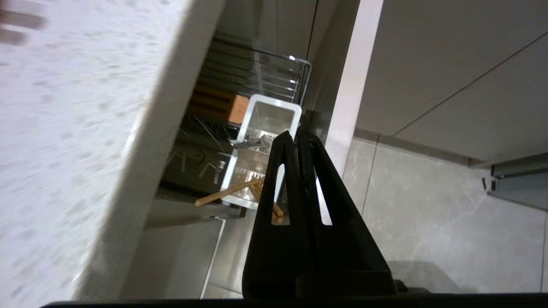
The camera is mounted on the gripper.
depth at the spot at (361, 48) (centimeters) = 20.5
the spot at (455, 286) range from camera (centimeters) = 91.1
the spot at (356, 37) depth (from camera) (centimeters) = 20.6
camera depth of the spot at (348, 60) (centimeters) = 20.2
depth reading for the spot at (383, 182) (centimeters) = 97.1
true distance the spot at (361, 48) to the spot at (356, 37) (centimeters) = 0.9
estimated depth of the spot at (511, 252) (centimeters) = 91.0
